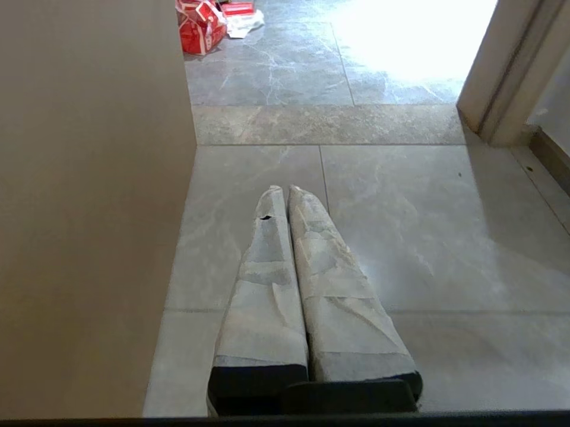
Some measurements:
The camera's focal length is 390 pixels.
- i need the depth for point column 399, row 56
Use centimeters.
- It's roughly 175.4 cm from the lens.
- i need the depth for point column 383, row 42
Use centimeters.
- It's roughly 185.3 cm from the lens.
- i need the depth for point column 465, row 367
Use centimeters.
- It's roughly 78.5 cm from the lens.
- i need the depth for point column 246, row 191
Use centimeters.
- It's roughly 110.9 cm from the lens.
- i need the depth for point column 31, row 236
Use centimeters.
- It's roughly 34.4 cm from the lens.
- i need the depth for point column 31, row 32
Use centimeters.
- It's roughly 34.3 cm from the lens.
